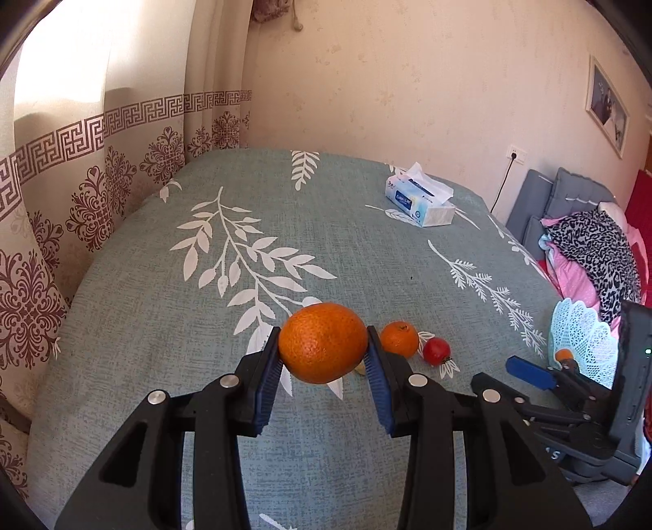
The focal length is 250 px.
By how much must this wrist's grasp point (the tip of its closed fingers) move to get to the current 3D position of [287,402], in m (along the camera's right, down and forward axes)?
(-0.029, 0.072, 0.050)

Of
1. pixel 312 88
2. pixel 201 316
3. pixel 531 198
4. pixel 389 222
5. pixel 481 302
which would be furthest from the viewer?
pixel 531 198

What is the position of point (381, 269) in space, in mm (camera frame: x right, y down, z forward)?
(76, 0, 326)

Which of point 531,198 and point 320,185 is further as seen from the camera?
point 531,198

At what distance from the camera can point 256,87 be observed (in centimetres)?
88.9

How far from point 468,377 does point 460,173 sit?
1.343 metres

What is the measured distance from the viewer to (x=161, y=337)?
0.193 meters

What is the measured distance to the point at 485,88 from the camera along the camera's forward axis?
86.4 cm

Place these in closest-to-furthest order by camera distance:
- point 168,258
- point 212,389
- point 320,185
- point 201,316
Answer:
1. point 212,389
2. point 201,316
3. point 168,258
4. point 320,185

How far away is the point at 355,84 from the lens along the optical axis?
911 mm

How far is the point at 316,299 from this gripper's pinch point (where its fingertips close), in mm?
140

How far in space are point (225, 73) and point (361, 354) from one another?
2.758ft

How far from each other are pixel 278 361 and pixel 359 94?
3.961 feet

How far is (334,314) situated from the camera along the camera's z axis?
10.3 cm

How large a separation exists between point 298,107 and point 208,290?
3.448 feet

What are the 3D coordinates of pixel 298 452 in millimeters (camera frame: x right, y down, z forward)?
(-18, 135, 150)

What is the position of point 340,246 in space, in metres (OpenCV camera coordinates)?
(0.023, -0.031, 0.345)

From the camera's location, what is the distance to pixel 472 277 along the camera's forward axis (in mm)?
345

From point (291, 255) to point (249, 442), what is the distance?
22.4 centimetres

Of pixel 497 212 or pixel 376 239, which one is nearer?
pixel 376 239

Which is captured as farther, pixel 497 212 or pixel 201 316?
pixel 497 212

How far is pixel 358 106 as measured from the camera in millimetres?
984

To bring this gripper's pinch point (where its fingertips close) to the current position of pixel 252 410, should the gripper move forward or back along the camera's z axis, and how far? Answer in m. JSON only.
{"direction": "back", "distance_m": 0.065}

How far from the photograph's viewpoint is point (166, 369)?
17.4 cm

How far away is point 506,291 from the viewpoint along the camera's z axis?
33.7 centimetres

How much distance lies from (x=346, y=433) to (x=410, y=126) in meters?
1.280

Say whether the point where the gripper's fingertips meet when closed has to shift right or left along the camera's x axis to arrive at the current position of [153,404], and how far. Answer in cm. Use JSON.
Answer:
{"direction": "left", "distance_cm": 5.3}
